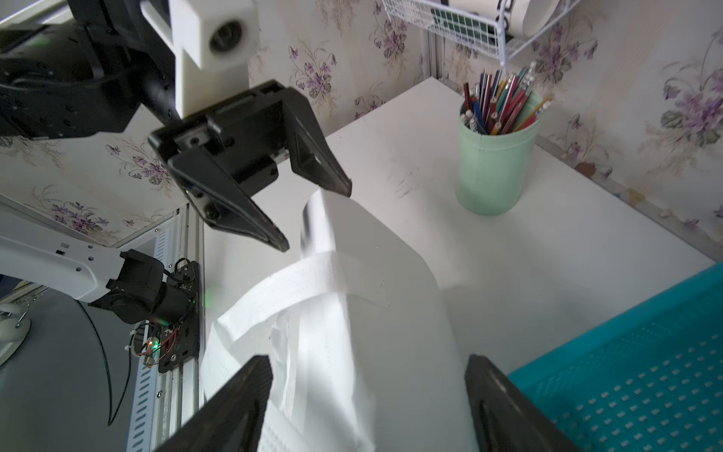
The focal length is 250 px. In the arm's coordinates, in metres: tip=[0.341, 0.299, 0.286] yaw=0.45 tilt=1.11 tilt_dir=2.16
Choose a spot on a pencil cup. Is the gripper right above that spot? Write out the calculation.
Pencil cup: pixel (495, 156)
Where the gripper would land: (424, 407)
Error right in the picture ≈ 0.135 m
Error up in the picture ≈ 0.251 m
Picture right, in the arm's axes = (cos(yaw), sin(yaw)) = (cos(0.45), sin(0.45)) = (0.900, 0.435)
Picture up, in the arm's axes = (-sin(yaw), cos(yaw)) = (-0.435, 0.900)
Move = error right × picture right + error up × picture up = 0.135 × (0.900, 0.435) + 0.251 × (-0.435, 0.900) = (0.012, 0.285) m
Target = tip + move = (0.341, 0.299) + (0.012, 0.285) = (0.353, 0.584) m
Length of the move = √(0.012² + 0.285²) = 0.285 m
Lined up (within 0.02 m)? 0.285 ≥ 0.02, so no
